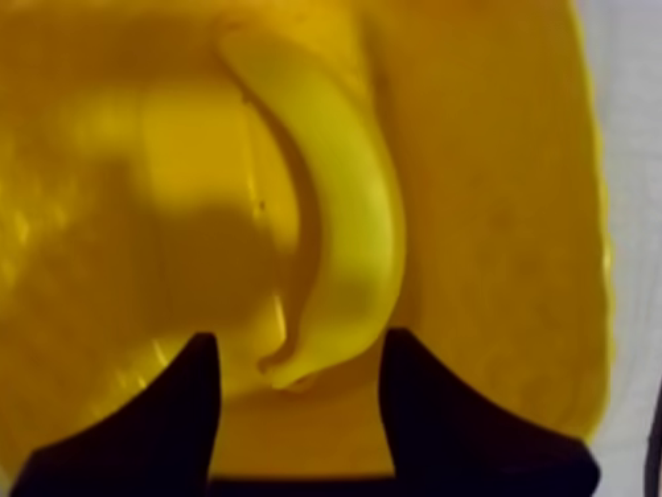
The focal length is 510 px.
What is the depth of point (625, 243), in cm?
23.7
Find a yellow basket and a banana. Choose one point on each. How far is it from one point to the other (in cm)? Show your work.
Yellow basket: at (119, 220), depth ≈ 21.7 cm
Banana: at (328, 122), depth ≈ 20.9 cm
Gap in the image plane ≈ 10.0 cm
Depth gap = 21.7 - 20.9 = 0.8 cm
Total distance = √(gap in the image plane² + depth gap²) = √(10.0² + 0.8²) = 10.0 cm
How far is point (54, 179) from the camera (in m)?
0.191
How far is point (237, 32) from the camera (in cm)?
21.5
